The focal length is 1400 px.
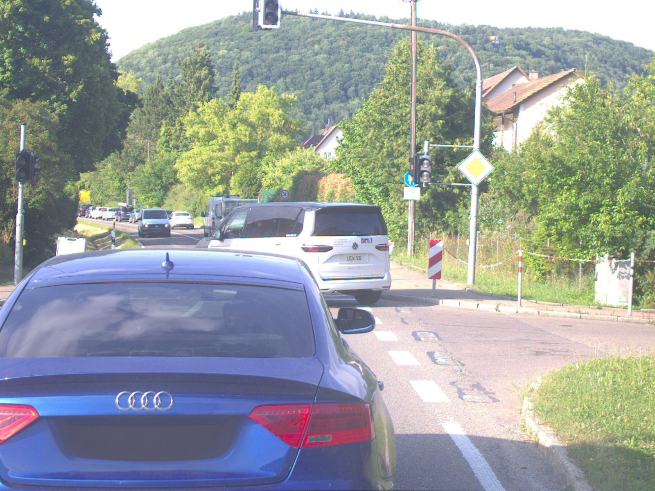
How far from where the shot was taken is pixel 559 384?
12.6 m

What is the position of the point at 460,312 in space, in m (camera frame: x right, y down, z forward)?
(2.35, 1.17, 24.69)

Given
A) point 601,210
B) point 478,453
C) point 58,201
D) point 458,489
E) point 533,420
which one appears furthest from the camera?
point 58,201

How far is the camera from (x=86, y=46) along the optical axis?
71.1 metres

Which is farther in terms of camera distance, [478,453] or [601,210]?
[601,210]

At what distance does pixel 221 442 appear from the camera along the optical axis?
4.68m

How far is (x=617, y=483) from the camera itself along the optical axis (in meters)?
8.01

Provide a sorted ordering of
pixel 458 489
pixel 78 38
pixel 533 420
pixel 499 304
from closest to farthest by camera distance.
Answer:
pixel 458 489
pixel 533 420
pixel 499 304
pixel 78 38

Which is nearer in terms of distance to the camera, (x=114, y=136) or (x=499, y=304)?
(x=499, y=304)

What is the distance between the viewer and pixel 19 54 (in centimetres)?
6775

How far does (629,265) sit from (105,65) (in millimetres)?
48198

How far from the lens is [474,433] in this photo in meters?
10.2

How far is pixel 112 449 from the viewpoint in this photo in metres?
4.66

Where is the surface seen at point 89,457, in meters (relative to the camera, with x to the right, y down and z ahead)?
(-0.80, 0.71, 4.74)

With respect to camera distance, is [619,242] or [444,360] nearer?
[444,360]

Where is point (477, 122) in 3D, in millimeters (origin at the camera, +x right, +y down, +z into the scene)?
(5805, -4714, 54068)

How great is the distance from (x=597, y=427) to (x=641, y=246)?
59.8ft

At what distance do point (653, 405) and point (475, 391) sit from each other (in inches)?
82.4

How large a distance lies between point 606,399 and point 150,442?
7.32m

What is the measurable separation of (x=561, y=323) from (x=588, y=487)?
614 inches

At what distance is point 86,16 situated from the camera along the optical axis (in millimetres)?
71089

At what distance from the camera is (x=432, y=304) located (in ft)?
85.8

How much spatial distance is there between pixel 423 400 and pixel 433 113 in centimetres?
4101
